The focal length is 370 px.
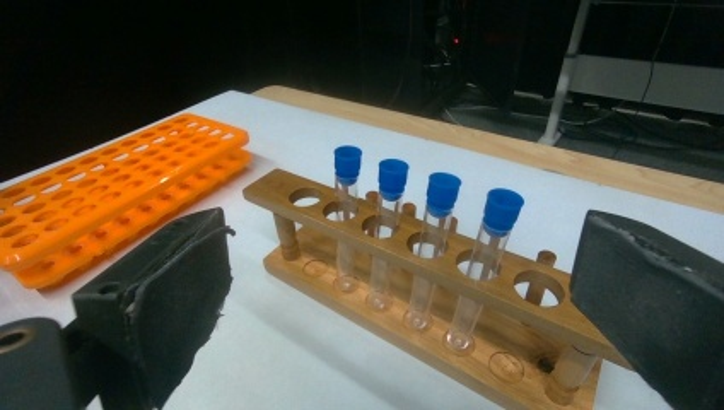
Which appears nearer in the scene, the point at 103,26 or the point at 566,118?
the point at 103,26

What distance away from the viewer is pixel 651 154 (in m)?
1.575

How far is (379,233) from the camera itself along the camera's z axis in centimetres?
21.7

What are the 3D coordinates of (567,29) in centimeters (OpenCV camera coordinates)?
(102.3, -86.4, 182.4)

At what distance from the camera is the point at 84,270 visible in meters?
0.325

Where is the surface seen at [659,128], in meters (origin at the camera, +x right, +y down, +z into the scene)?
(1.407, -0.355, 1.734)

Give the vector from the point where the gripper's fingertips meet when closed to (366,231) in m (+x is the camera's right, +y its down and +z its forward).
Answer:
(-0.006, 0.010, 0.116)

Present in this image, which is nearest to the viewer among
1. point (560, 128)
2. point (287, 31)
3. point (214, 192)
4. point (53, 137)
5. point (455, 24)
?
point (214, 192)

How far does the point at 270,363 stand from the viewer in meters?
0.247

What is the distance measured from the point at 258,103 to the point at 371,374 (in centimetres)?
50.2

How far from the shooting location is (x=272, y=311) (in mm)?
280

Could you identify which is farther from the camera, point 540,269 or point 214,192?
point 214,192

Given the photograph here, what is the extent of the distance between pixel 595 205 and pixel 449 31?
1.898 metres

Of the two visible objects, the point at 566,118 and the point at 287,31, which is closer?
the point at 287,31

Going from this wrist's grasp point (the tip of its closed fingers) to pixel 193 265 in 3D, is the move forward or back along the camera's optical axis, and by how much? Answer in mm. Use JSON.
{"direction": "back", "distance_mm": 40}

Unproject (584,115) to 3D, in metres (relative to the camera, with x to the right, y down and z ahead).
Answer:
(1.133, -0.451, 1.868)

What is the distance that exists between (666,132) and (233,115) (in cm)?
197.5

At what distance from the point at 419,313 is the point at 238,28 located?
1502 mm

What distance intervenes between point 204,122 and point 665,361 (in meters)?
0.476

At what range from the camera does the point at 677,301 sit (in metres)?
0.062

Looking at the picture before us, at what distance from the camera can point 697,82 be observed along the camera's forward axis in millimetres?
1315

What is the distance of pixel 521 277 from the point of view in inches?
7.39

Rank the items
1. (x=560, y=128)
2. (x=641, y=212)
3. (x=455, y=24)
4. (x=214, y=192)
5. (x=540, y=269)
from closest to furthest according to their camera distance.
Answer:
(x=540, y=269) → (x=641, y=212) → (x=214, y=192) → (x=560, y=128) → (x=455, y=24)

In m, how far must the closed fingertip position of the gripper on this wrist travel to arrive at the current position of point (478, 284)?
0.093

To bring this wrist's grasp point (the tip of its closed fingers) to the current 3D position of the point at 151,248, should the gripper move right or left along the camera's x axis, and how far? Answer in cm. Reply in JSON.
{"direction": "left", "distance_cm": 4.8}

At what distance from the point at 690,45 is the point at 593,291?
198.1 centimetres

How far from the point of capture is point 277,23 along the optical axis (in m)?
1.550
